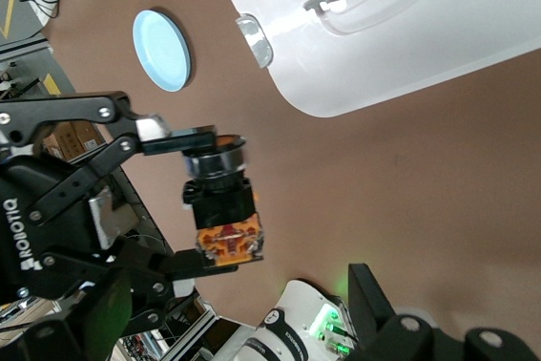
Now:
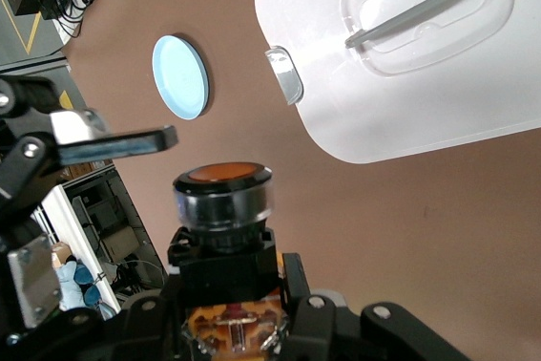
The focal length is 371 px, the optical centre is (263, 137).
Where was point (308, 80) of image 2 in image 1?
[276, 44]
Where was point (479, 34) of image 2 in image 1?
out of view
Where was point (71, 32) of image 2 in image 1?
[49, 13]
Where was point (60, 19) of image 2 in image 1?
[37, 0]
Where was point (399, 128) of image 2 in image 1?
[358, 81]
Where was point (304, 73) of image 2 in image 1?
[272, 37]
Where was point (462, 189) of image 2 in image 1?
[426, 136]
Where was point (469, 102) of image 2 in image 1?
[414, 53]
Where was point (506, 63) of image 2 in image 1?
[441, 16]
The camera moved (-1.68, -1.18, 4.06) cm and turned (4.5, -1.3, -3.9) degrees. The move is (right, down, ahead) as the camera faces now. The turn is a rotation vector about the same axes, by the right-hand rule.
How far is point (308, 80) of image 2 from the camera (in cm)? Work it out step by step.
Match in image 1: (276, 44)
Lens distortion: small
Without the rotation = (276, 44) rotated by (-4.5, 1.3, 3.9) degrees = (289, 76)
Shift in x = 289 - 308 = -19 px
Pixels from centre = 289 - 263 = 26 px
Depth = (focal length * move right - pixels from centre * move ahead) / shift = (371 * (-1.68) - 26 * 4.06) / (-19) = (-623.28 - 105.56) / (-19) = -728.84 / (-19) = 38.4 cm
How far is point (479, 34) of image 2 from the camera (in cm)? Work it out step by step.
Match in image 1: out of view, so can't triangulate
Estimated depth: about 27.1 cm
